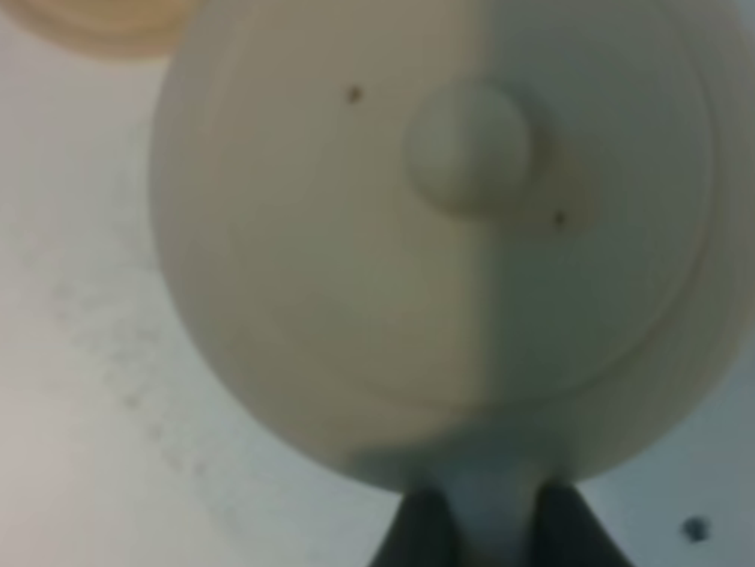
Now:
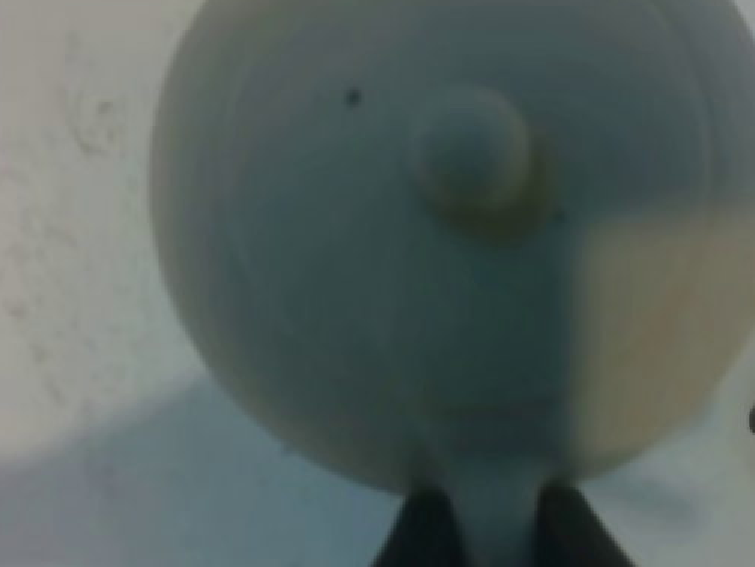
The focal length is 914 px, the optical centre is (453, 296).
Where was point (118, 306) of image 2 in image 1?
[196, 383]
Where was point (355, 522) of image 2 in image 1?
hidden
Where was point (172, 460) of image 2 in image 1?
[266, 498]
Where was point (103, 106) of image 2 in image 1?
[151, 227]
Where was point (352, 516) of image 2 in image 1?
hidden
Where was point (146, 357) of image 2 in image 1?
[227, 419]
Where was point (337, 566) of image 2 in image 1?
hidden
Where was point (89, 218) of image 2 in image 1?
[159, 319]
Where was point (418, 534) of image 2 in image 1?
on the gripper
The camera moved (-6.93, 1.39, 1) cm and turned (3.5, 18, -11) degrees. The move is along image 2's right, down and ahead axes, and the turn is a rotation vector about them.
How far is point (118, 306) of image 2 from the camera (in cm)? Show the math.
Same point in image 1: (196, 383)
Lens distortion: small
Corrected for the turn = (196, 383) rotated by (-3.5, -18, 11) degrees = (-179, 368)
Shift in x = -179 - 118 = -297 px
Pixels from centre = -179 - 453 = -632 px
Depth = (focal length · move right - pixels from centre · move ahead) / shift = (914 · (-6.93) - (-632) · 1) / (-297) = (-6334.02 - (-632)) / (-297) = -5702.02 / (-297) = 19.2 cm
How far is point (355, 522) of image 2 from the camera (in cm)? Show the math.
Same point in image 1: hidden, so can't triangulate
Estimated depth ≈ 21.8 cm
